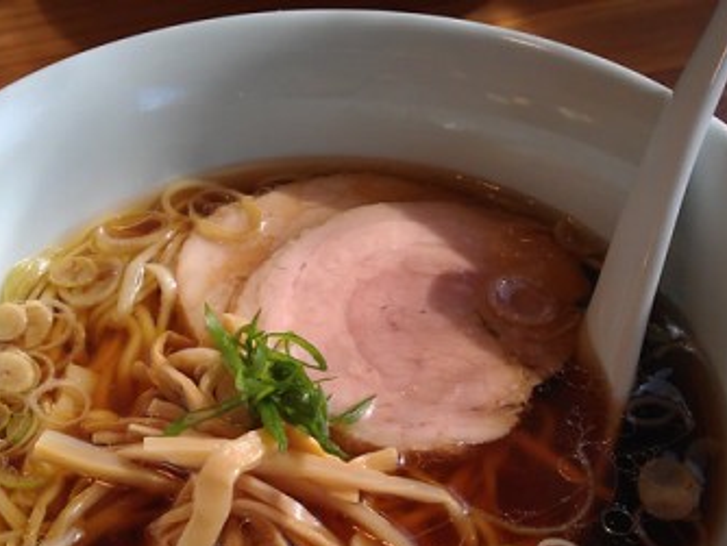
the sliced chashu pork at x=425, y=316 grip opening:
7.0 cm
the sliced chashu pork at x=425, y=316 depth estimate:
35.3 cm
